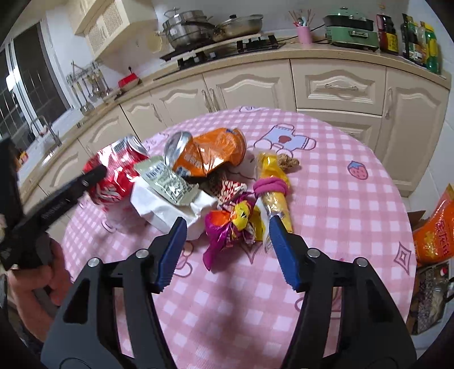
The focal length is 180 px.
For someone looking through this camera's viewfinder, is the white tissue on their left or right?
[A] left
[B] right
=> A
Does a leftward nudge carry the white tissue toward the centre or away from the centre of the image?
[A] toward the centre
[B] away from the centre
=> B
